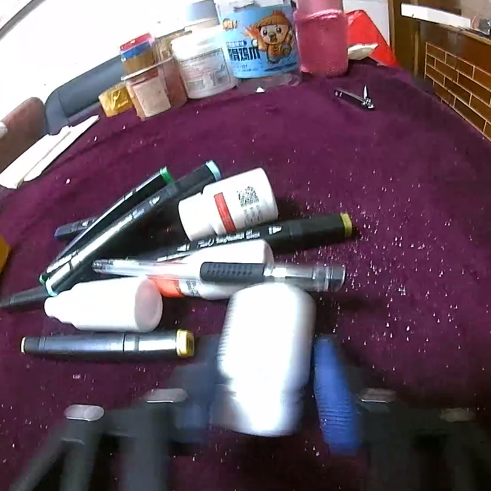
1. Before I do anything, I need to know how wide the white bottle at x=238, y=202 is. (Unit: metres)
0.032m.
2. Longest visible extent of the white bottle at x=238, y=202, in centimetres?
5.6cm.
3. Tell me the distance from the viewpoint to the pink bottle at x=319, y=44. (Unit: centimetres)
28.2cm.
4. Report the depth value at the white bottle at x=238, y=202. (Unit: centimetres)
15.2cm.
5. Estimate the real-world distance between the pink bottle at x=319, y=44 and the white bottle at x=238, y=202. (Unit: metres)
0.315m.
